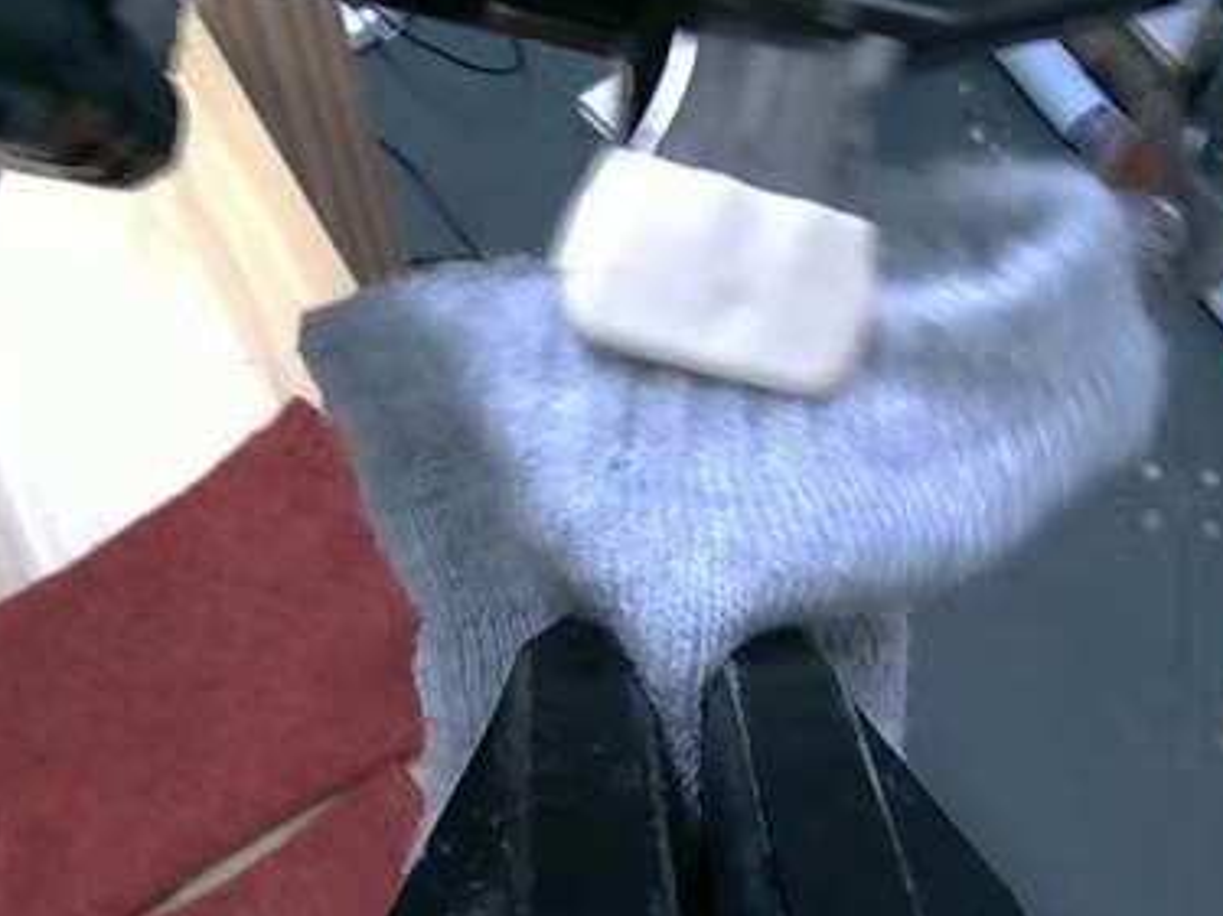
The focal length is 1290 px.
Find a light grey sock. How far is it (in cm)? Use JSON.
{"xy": [800, 461], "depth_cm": 9.2}
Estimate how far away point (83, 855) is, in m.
0.265
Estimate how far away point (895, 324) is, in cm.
9.3
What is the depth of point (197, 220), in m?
0.349
